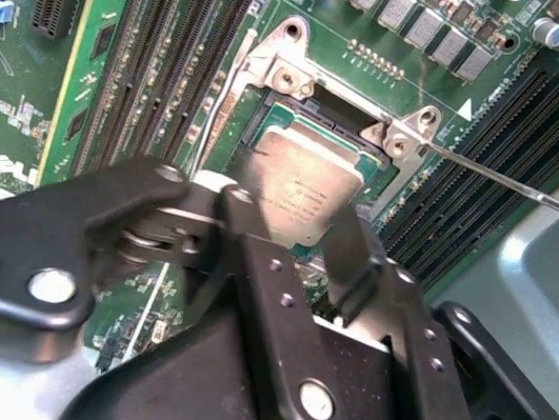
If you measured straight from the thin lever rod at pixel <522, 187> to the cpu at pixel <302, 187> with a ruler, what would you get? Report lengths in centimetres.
7.1
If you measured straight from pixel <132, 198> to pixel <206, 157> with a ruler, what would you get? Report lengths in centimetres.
6.9
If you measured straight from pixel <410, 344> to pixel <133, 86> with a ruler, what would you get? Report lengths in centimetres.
11.6
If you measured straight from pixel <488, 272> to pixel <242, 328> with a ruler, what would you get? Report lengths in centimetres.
14.0
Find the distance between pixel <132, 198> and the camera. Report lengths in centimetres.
9.1
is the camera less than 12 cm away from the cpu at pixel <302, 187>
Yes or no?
No.
